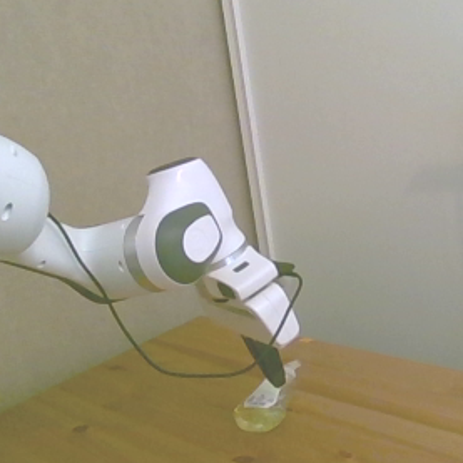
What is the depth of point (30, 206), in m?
0.570
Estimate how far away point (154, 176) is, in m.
0.795
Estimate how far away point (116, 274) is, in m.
0.758
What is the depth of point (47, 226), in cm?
72.4
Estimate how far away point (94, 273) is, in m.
0.770
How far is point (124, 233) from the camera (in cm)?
75.5
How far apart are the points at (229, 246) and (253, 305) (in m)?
0.083
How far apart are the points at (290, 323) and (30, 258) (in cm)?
31.1
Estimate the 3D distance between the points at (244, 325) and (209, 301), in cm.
9.2
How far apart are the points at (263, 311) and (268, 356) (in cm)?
12.5
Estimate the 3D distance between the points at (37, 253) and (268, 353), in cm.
34.0
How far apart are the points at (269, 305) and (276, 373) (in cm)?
15.6
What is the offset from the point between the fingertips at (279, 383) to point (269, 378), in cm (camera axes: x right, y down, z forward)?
-1.4, -1.0, -1.2
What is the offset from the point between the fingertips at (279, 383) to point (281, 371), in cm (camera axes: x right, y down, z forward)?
0.3, -1.9, -1.3
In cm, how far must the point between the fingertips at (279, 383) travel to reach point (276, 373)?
2.6
